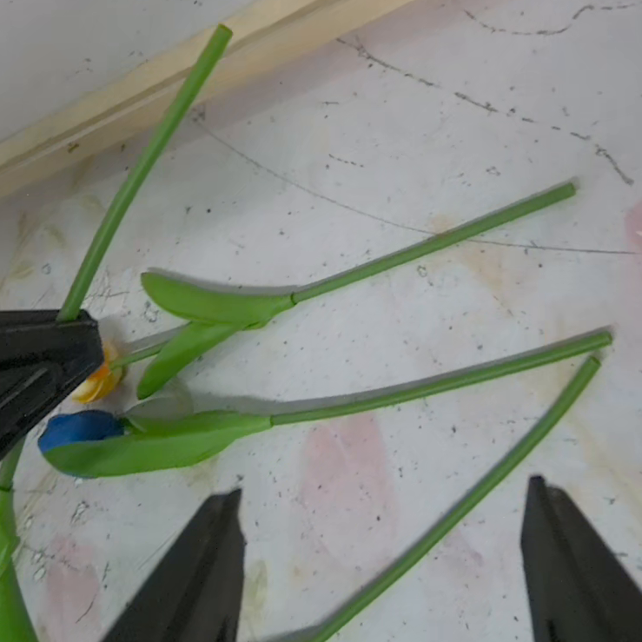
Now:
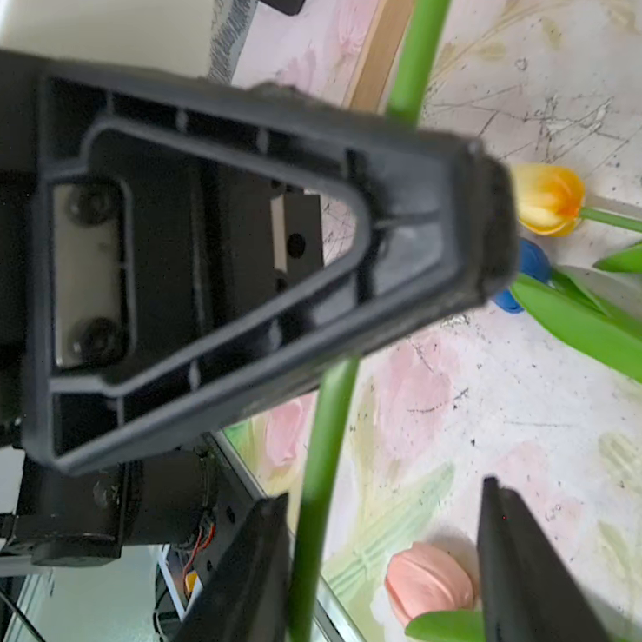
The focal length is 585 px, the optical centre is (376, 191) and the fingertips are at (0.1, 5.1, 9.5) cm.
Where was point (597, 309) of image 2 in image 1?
[144, 432]
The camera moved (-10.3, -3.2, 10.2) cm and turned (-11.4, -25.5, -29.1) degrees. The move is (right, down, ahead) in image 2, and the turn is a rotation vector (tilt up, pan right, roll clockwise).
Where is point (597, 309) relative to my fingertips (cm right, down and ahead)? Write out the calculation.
Same point in image 1: (144, 432)
Lens distortion: small
With the camera's turn undone = (144, 432) rotated by (11.4, 25.5, 29.1) degrees = (362, 230)
Parallax in x = 362 − 597 = -235 px
Pixels from centre = 362 − 376 = -14 px
Depth = (focal length × move right − pixels from centre × move ahead) ÷ parallax = (585 × (-10.3) − (-14) × 10.2) ÷ (-235) = (-6025.5 − (-142.8)) ÷ (-235) = -5882.7 ÷ (-235) = 25.0 cm
Right of the camera ≈ 9.5 cm
Down from the camera ≈ 4.8 cm
From the fingertips = (right, down, depth) − fingertips = (9.5, 4.8, 25.0) − (0.1, 5.1, 9.5) = (9.4, -0.3, 15.5) cm
If I closed now, would that point be between the fingertips? no
